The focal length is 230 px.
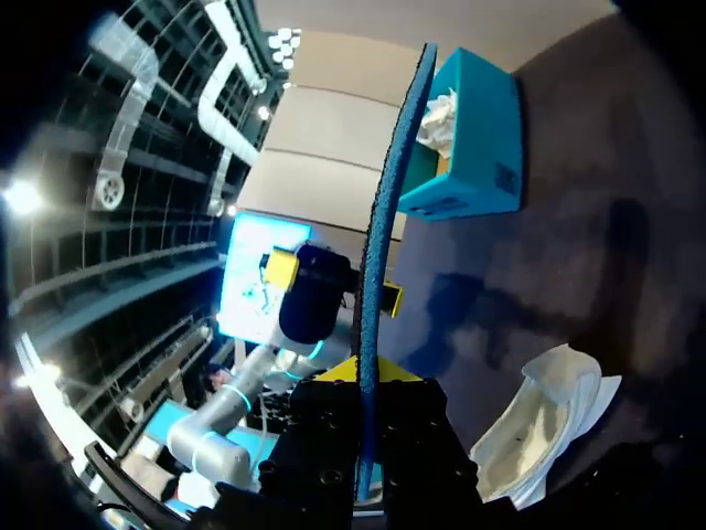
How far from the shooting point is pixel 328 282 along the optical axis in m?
0.242

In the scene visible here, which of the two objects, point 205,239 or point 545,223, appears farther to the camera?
point 205,239

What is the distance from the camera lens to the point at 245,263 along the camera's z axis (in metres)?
1.651

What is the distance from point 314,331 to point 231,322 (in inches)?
71.29

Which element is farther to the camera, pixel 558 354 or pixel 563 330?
pixel 563 330

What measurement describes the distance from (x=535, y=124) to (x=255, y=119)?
648.6 centimetres

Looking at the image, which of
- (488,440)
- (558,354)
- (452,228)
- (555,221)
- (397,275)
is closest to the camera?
(558,354)

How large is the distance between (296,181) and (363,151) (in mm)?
711

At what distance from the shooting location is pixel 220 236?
216.71 inches

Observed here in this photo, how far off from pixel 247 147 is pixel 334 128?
4.024m

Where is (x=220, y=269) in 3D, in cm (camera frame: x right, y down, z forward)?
(-421.8, -4.3, 563.9)

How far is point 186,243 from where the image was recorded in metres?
4.556

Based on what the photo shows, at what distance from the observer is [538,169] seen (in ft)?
0.856

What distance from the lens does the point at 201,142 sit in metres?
3.691

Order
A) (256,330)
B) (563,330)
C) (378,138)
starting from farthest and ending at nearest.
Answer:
1. (378,138)
2. (256,330)
3. (563,330)

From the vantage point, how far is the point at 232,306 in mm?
1659

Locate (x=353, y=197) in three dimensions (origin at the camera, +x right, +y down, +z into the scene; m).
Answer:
(-0.133, -0.653, 1.968)

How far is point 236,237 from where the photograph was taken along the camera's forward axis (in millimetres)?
1615

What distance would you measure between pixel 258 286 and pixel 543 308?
5.988 ft

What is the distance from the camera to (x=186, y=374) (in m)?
4.494

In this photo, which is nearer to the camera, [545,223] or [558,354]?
[558,354]

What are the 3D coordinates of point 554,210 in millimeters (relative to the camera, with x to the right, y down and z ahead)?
(253, -83, 235)

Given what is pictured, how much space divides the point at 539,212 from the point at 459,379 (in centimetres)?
31.5
